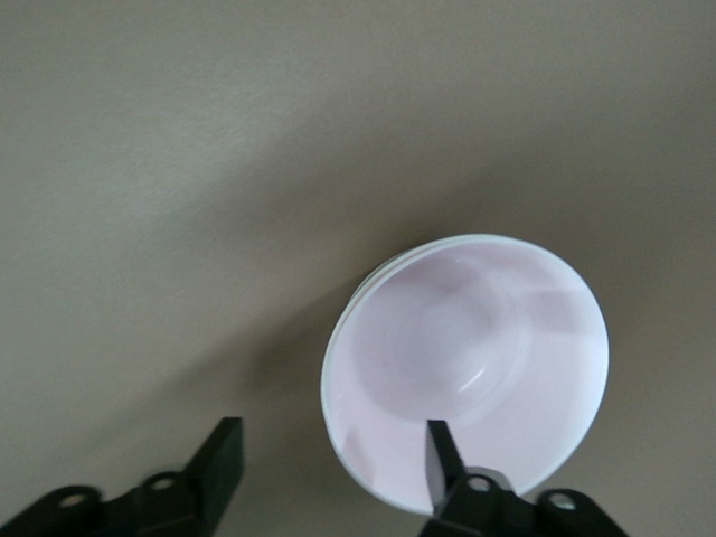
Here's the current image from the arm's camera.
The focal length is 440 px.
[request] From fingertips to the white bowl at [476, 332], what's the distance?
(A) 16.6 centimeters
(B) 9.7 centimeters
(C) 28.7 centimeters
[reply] (B)
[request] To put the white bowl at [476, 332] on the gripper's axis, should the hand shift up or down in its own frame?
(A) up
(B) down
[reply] (A)
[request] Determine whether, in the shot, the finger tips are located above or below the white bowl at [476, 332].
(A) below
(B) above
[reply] (A)
